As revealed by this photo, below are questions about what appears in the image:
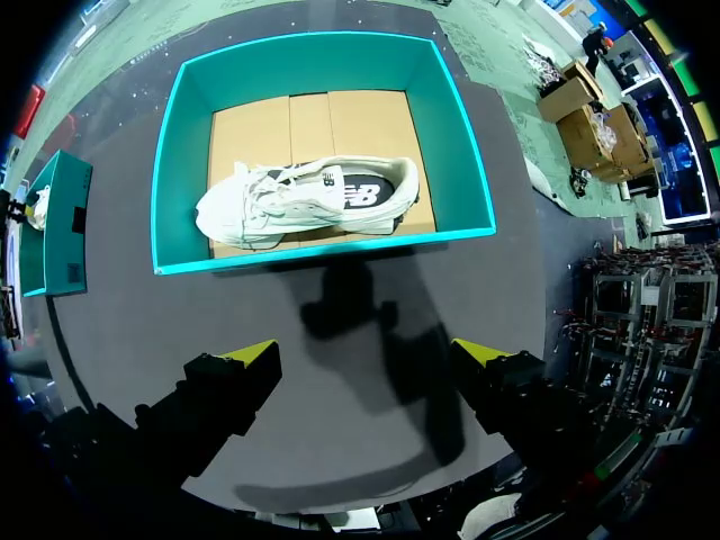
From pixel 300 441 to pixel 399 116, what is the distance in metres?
0.600

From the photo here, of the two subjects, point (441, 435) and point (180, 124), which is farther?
point (441, 435)

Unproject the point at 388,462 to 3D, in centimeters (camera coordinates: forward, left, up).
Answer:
(34.5, -4.7, -40.8)

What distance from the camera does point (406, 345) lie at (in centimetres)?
35.7

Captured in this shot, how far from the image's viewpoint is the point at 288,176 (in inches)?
9.52

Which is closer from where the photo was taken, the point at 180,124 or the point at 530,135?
the point at 180,124

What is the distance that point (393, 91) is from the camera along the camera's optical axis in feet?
1.177

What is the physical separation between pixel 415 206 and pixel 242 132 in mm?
310

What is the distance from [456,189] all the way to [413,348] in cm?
24.8

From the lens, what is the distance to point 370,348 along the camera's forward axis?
348mm

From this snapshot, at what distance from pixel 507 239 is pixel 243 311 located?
1.562 ft

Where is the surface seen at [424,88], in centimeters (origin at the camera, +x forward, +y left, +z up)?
(29.4, -9.3, 26.6)

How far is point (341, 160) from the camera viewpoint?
256 millimetres

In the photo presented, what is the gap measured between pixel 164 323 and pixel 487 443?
0.724 m

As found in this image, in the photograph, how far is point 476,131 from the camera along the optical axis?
0.397 m

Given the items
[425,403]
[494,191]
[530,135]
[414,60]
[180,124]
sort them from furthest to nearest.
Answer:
[530,135]
[494,191]
[425,403]
[414,60]
[180,124]

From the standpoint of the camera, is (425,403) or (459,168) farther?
(425,403)

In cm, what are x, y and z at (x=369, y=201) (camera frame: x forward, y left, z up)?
(30.0, -0.6, 7.3)

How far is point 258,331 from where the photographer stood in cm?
32.0

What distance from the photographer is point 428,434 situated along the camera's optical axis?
0.360 meters

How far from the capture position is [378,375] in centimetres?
34.8

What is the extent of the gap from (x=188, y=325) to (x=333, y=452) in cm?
34.0

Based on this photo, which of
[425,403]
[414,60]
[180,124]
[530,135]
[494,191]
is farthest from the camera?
[530,135]
